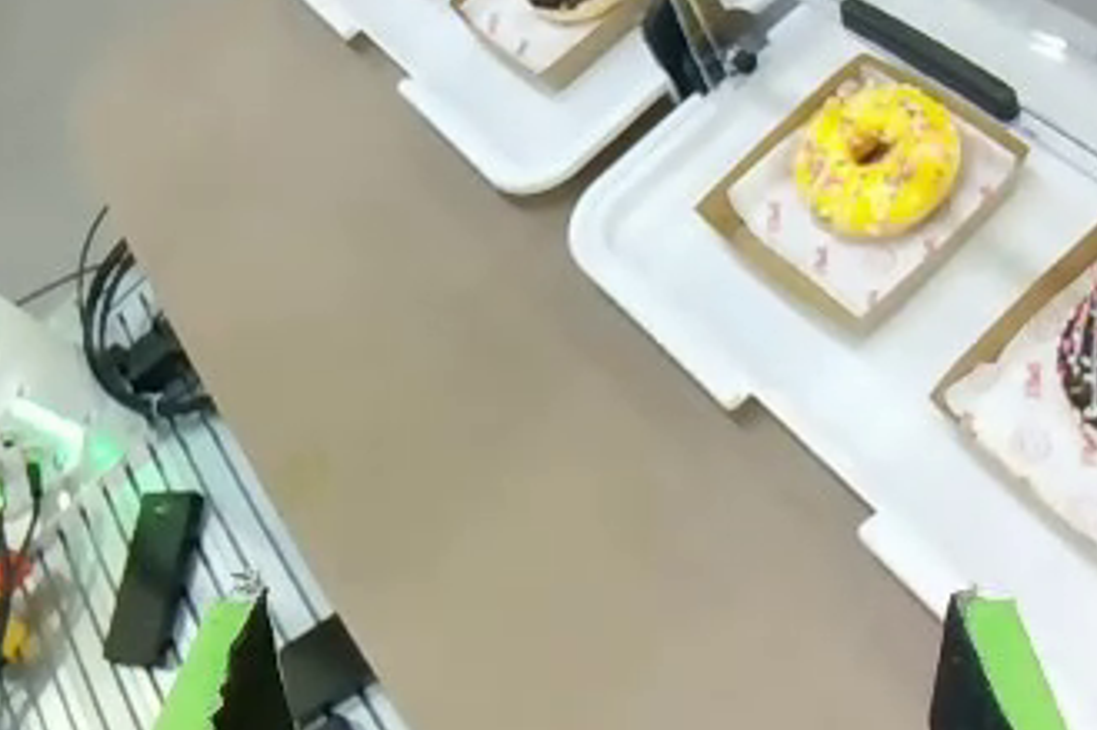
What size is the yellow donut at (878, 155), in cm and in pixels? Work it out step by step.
Real size ≈ 9.1 cm
Edge pixels: (798, 161), (958, 161)
Size in the image = 958 - 798 = 160 px
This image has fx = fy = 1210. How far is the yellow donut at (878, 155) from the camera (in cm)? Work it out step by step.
Distance = focal length × real size / size in the image = 1210 × 9.1 / 160 = 68.8 cm
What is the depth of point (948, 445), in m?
0.57
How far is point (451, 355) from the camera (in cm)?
74.4
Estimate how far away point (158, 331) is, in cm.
105.7
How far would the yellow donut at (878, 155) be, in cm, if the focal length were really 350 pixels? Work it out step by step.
Distance = focal length × real size / size in the image = 350 × 9.1 / 160 = 19.9 cm
